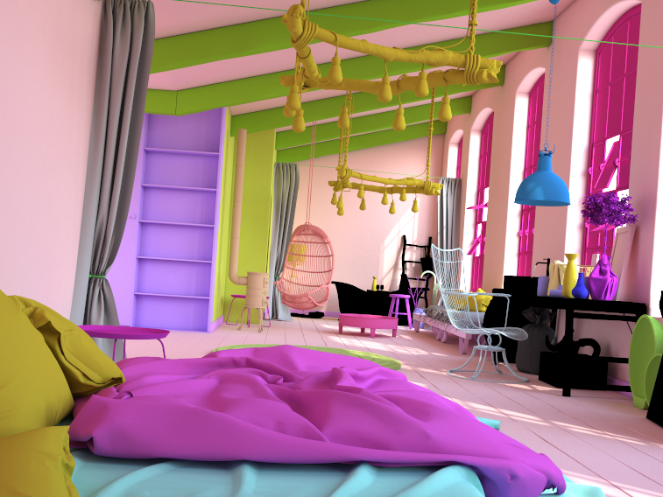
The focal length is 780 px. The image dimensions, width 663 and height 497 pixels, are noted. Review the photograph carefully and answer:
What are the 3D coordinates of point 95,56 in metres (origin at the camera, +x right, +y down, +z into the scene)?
(-1.67, -1.36, 5.52)

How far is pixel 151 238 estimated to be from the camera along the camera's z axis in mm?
10240

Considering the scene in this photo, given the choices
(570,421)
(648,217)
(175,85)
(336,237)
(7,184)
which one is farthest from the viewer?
(336,237)

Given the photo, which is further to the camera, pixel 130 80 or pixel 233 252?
pixel 233 252

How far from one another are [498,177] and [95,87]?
725 centimetres

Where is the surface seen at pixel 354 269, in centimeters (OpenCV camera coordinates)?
(46, 43, 1564)

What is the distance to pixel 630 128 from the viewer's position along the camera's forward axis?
25.2 ft

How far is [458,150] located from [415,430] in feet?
42.9

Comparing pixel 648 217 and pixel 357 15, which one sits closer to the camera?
pixel 648 217

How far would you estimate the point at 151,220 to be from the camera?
33.6ft

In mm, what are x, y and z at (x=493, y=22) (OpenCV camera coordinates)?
(1867, -2608, 9108)

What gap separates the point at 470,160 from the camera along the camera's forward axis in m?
13.6

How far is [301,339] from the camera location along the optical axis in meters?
10.1

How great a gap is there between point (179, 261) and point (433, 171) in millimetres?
7085

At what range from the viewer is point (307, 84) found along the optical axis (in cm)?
646

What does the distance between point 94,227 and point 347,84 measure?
2.32 meters

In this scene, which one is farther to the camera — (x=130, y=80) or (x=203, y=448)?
(x=130, y=80)

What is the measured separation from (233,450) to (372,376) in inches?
50.9

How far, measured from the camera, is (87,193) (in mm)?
5418

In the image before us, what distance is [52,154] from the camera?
465 cm

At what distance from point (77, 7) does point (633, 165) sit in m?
4.86

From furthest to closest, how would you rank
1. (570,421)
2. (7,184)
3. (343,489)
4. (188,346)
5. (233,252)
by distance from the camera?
1. (233,252)
2. (188,346)
3. (570,421)
4. (7,184)
5. (343,489)

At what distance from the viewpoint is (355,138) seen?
15.5 metres
